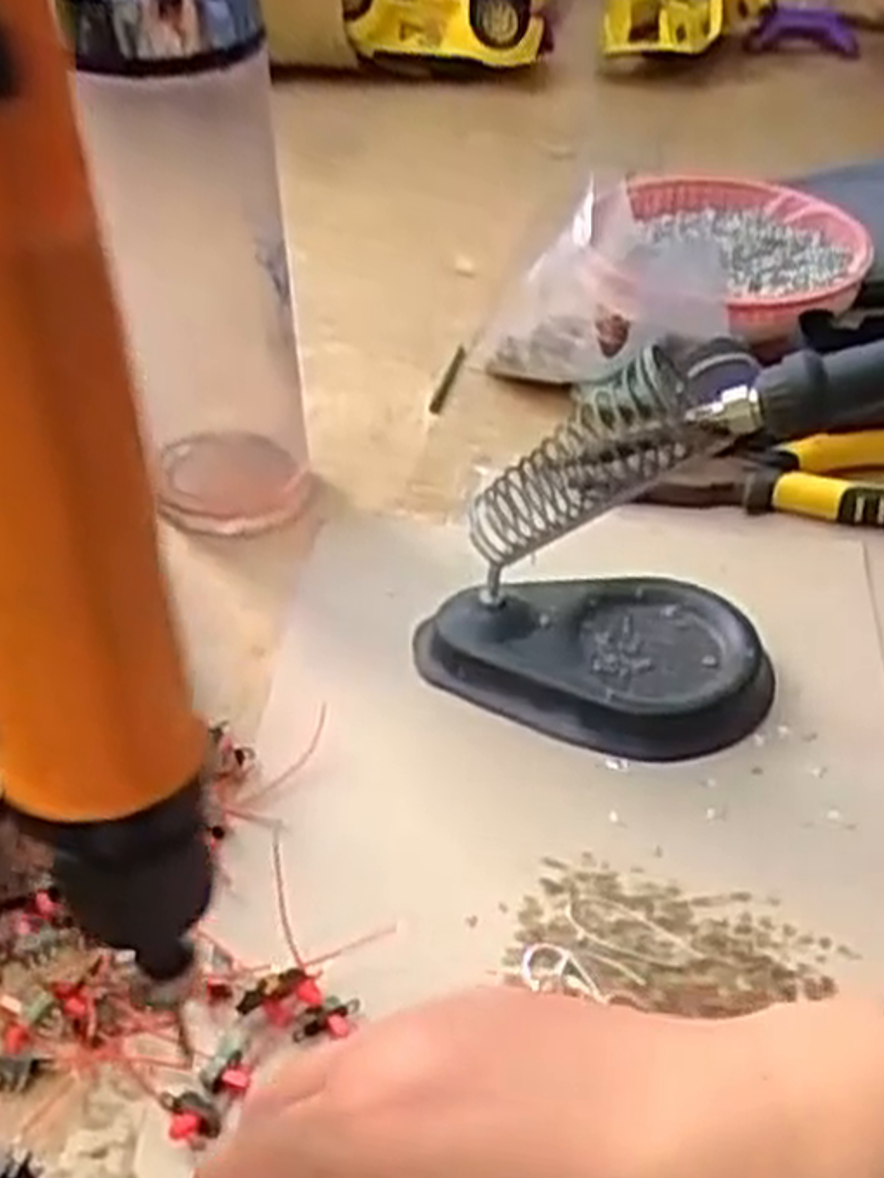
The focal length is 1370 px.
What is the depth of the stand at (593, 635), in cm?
43.9
